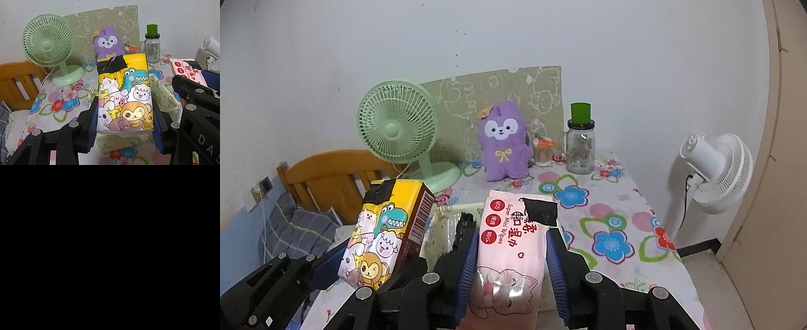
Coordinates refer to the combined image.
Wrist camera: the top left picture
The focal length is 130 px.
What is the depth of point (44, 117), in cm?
37.2
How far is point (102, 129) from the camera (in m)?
0.091
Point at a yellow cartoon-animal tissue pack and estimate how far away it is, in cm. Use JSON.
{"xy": [125, 93], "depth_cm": 10.5}
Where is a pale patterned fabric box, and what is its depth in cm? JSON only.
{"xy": [166, 98], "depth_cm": 29.8}
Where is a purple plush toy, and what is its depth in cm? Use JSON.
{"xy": [108, 42], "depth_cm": 59.6}
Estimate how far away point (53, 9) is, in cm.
54.4
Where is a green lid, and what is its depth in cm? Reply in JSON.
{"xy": [152, 30], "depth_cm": 56.7}
